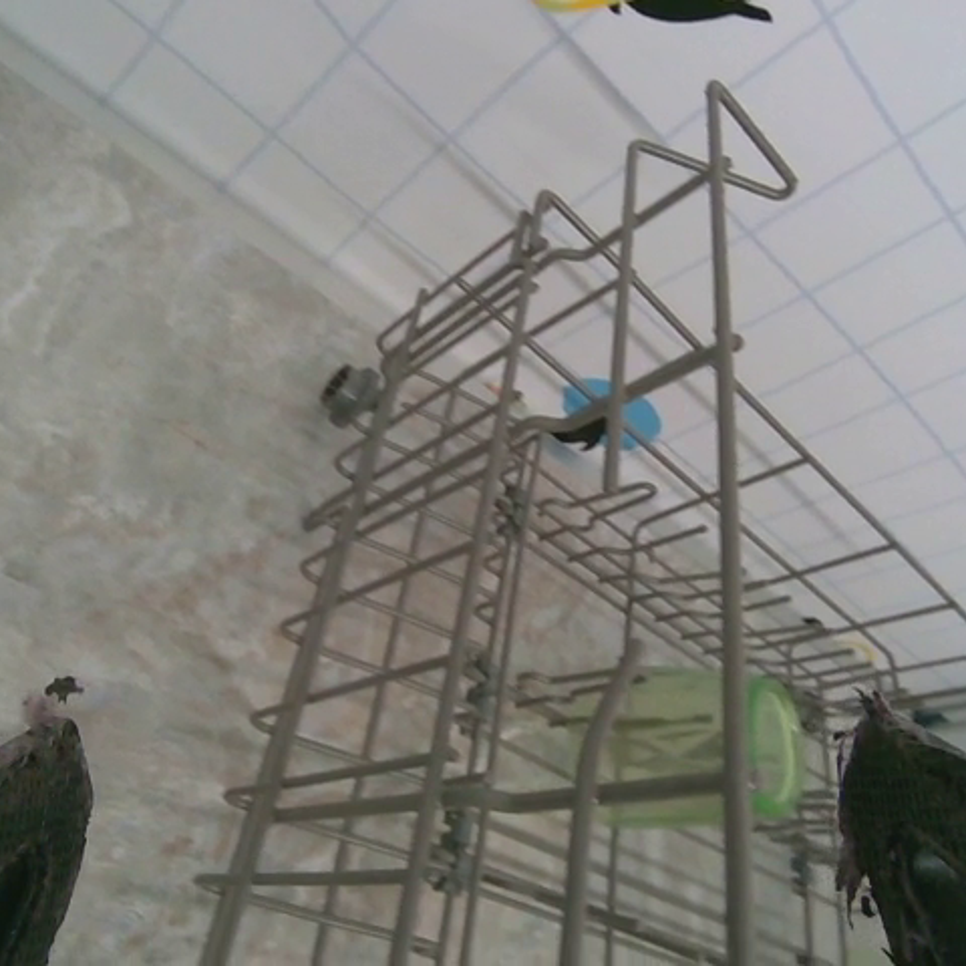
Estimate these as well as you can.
Input: For the rack @ (425, 820), what's the left/right correction for the gripper?
Output: left 0.4 inches
Input: From the tips of the fingers, how far forward along the approach axis is the rack @ (425, 820)?
Output: 2.5 inches
Input: vertical distance from gripper axis to the rack @ (425, 820) (end-effector frame)?
Output: down 3.4 inches
